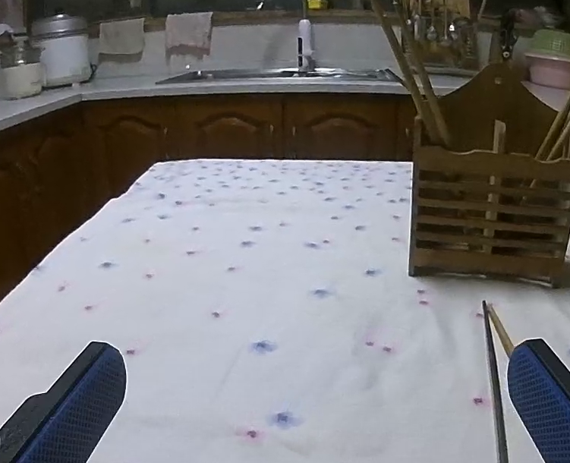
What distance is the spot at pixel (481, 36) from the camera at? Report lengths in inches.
about 64.5 inches

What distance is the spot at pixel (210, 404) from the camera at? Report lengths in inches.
about 10.4 inches

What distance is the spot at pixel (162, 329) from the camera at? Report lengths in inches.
about 13.1 inches

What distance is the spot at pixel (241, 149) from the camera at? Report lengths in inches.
about 55.6 inches

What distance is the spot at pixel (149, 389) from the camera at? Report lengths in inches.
about 10.7 inches

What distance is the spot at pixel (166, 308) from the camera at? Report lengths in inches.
about 14.1 inches

